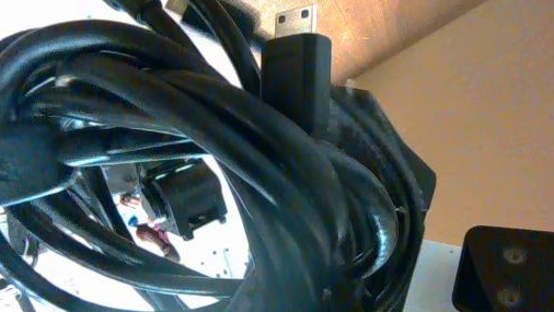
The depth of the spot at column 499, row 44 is 31.0 inches.
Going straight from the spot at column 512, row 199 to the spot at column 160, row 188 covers 30.5 inches.
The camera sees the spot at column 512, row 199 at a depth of 30.8 inches.
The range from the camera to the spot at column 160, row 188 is 16.2 inches.
